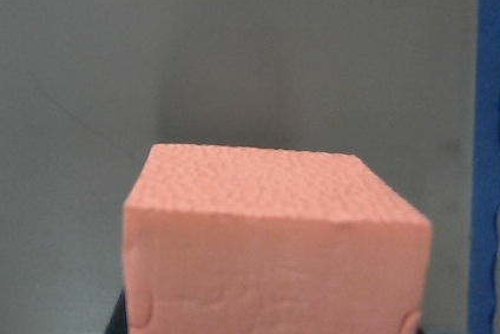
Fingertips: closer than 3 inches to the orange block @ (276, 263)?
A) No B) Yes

B) Yes

